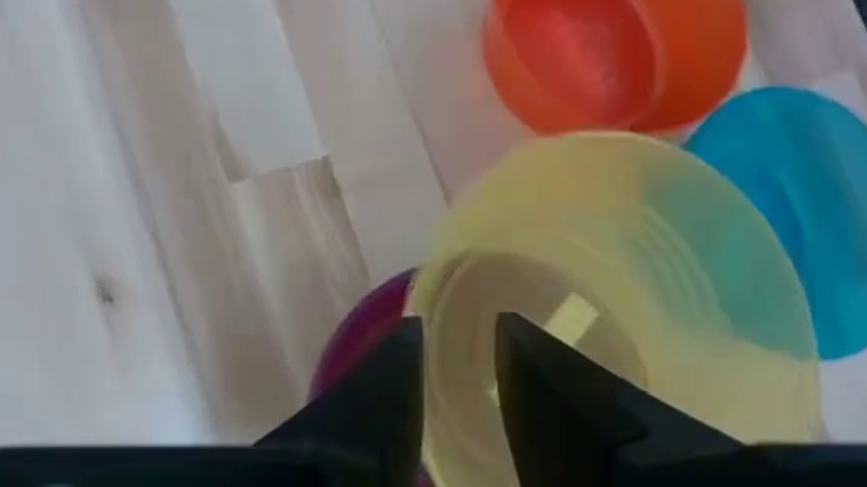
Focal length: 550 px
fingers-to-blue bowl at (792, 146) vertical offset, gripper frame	9 mm up
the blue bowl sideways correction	183 mm right
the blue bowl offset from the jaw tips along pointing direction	176 mm
